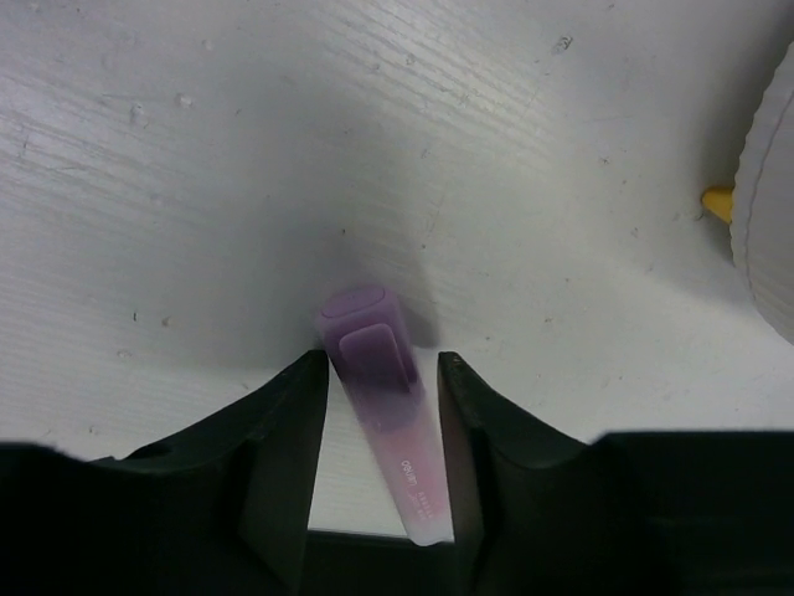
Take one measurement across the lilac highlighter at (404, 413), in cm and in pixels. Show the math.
True span ≈ 2.1 cm
Edge pixels: (363, 427), (428, 406)
Apparent span = sqrt((428 - 363)^2 + (427 - 406)^2) = 68 px
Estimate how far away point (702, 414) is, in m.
0.209
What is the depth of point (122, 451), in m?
0.156
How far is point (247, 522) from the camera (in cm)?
7.1
